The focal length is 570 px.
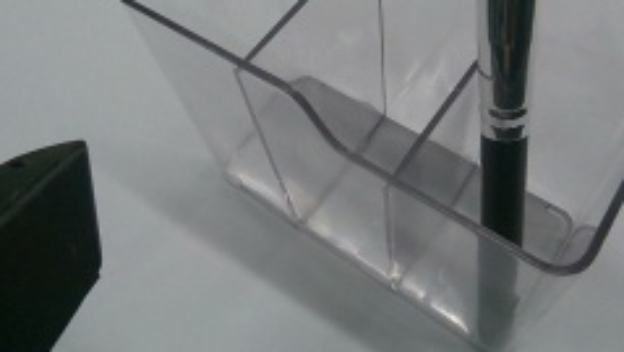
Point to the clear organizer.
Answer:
[416,100]

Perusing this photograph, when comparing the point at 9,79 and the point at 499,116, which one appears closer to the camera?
the point at 499,116

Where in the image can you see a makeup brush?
[502,43]

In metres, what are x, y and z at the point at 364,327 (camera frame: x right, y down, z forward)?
(0.018, 0.051, 0.197)

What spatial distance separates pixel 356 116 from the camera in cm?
23.2

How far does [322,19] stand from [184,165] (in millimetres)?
108

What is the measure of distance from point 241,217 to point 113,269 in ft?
0.171

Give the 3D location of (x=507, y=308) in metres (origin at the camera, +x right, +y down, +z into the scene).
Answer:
(0.049, 0.033, 0.143)

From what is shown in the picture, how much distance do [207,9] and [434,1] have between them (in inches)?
2.71

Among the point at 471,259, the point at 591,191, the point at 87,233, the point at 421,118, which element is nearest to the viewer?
the point at 87,233

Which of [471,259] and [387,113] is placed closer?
[471,259]

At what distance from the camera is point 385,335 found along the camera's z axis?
7.65 inches

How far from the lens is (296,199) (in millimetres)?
189

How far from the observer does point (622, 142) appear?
15.0 centimetres

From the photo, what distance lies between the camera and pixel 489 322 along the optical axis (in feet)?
0.533

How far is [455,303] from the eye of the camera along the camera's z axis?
171 mm

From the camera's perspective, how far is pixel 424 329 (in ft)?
0.635

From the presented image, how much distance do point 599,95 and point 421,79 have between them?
0.064 m

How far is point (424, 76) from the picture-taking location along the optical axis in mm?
197
